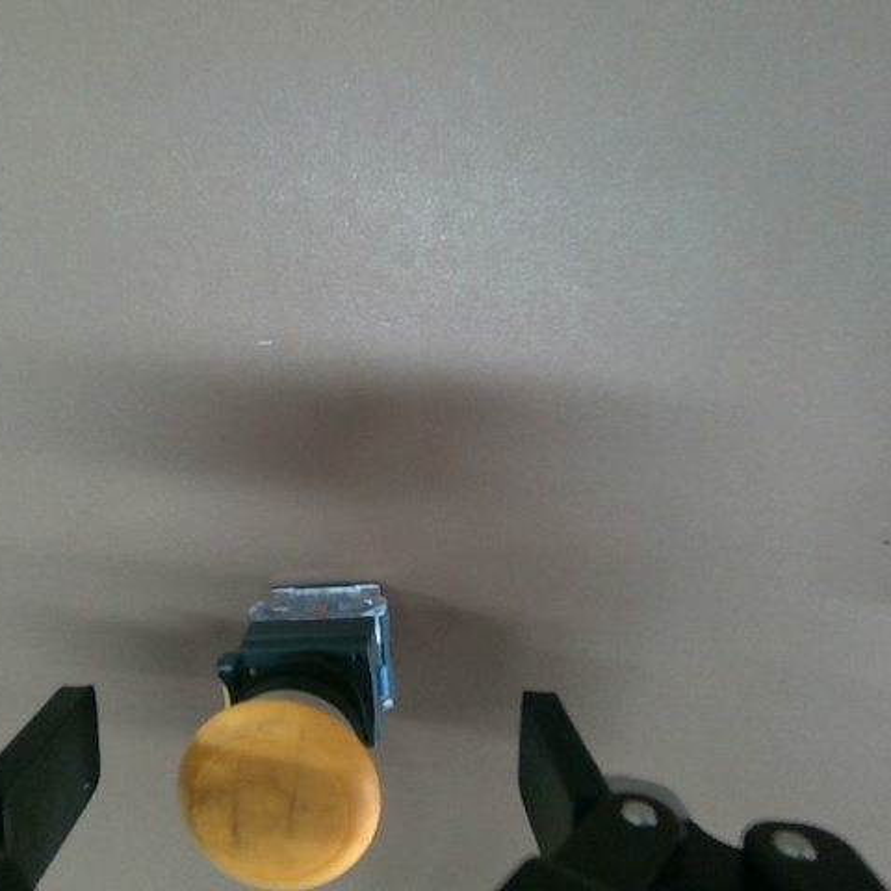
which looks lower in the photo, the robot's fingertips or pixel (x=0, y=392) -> The robot's fingertips.
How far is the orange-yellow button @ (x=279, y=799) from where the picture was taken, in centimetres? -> ~12.9 centimeters.
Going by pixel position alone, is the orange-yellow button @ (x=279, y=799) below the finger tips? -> Yes.
